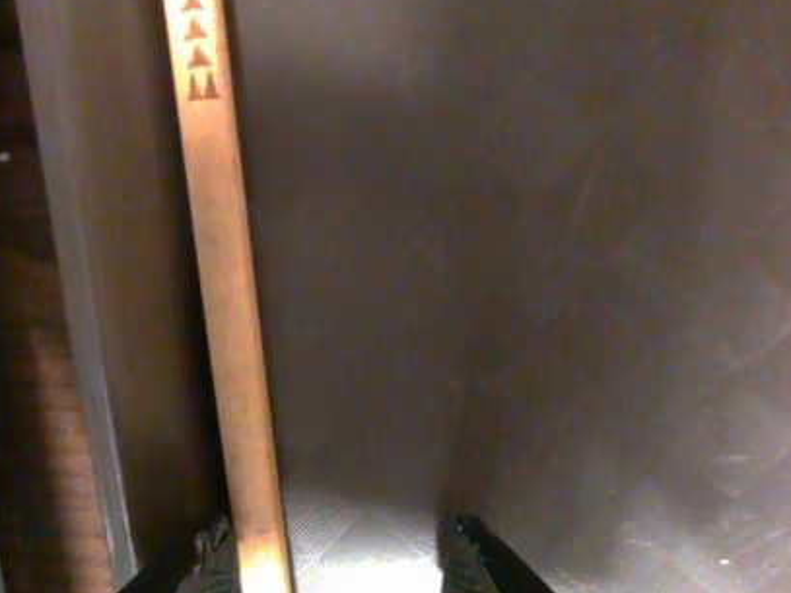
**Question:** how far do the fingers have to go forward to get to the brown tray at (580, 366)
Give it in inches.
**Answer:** 0.3 inches.

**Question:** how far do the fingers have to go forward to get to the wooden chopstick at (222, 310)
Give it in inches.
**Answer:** 0.6 inches.

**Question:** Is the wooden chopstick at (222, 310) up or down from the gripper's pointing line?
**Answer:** Move the gripper up.

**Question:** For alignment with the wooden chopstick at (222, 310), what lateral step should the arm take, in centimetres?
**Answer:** 1.5 centimetres left, roughly.

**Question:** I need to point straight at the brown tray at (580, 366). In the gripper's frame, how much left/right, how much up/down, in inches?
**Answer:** Move the gripper 1.4 inches right and 1.1 inches up.

